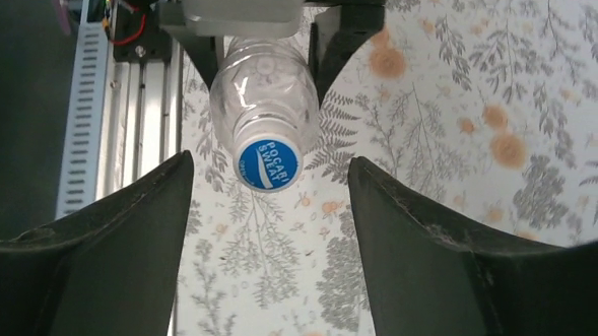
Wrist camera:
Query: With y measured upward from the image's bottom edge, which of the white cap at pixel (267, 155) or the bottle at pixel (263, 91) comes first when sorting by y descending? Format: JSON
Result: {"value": "the bottle"}
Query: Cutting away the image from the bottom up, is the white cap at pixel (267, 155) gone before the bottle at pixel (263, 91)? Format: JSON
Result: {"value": "yes"}
